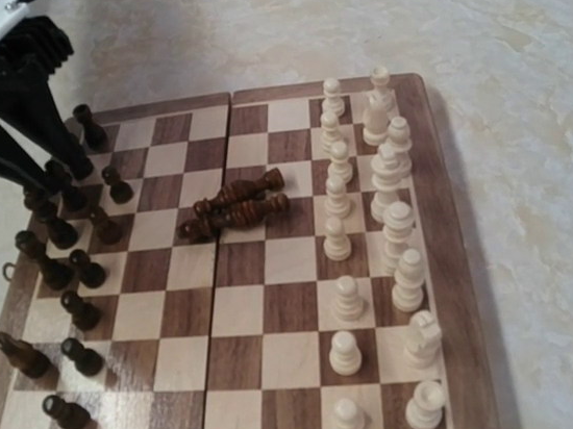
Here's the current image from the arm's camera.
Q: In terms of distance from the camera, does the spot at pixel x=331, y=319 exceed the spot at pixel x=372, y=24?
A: no
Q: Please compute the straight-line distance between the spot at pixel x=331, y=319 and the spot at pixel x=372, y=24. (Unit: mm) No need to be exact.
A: 313
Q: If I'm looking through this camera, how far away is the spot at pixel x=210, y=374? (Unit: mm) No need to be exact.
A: 268
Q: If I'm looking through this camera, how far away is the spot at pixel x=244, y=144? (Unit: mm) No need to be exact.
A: 368
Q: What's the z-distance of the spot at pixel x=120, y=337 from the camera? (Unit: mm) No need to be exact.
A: 289
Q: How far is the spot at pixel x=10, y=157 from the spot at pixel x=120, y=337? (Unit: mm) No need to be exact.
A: 126
